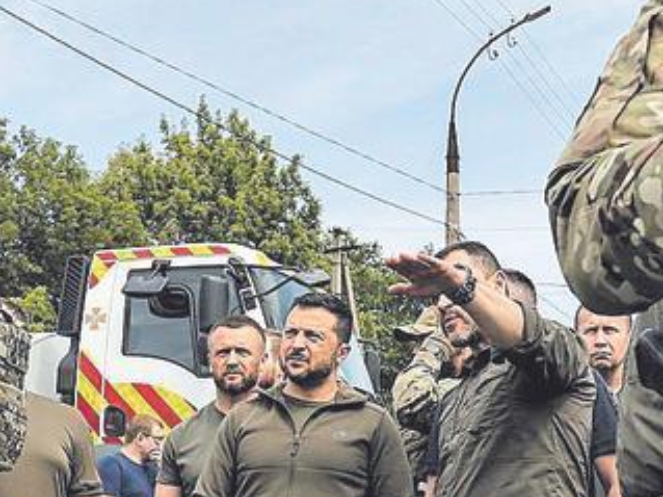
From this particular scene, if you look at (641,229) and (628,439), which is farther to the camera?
(628,439)

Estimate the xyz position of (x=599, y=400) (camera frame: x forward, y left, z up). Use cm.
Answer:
(498, -96, -55)

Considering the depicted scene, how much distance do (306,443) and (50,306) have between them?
85.3 feet

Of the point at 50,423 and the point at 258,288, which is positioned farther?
the point at 258,288

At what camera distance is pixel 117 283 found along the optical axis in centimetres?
1037

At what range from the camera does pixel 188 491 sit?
5747 mm

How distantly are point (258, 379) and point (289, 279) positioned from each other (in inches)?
164

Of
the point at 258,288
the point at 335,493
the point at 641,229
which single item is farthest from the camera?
the point at 258,288

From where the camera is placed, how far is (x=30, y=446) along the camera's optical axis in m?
5.13

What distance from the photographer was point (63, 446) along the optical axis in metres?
5.25

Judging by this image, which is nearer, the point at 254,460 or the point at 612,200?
the point at 612,200

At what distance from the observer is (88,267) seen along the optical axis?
35.1 feet

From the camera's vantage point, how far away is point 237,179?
30.8 meters

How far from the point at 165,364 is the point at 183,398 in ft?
0.95

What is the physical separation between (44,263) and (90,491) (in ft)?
89.9

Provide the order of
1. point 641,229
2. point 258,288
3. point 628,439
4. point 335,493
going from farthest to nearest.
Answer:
point 258,288 > point 335,493 > point 628,439 > point 641,229

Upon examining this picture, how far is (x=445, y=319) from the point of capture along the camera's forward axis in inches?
199

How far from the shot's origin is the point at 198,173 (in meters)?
30.9

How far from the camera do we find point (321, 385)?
5.08 meters

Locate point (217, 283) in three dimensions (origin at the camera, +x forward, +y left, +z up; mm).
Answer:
(9831, 810, -253)

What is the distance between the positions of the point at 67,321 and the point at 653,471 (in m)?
7.38

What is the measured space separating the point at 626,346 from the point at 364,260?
29561 millimetres

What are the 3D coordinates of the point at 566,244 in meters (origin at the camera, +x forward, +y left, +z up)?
(1.89, -0.32, 0.00)
